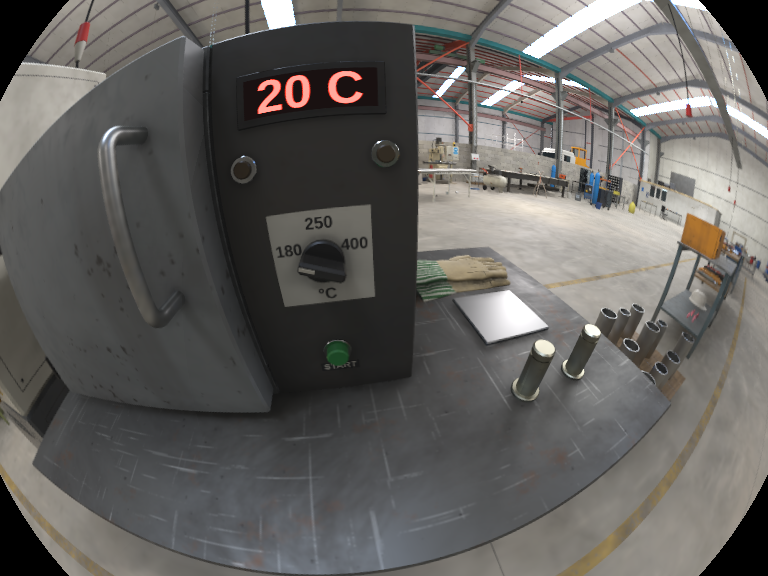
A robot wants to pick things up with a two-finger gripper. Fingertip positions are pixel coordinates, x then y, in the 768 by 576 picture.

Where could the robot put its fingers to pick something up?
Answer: [[570, 333], [598, 363]]

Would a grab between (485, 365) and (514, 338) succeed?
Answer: No

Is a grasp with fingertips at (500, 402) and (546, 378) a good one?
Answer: No

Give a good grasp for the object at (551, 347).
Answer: [[516, 361], [554, 377]]

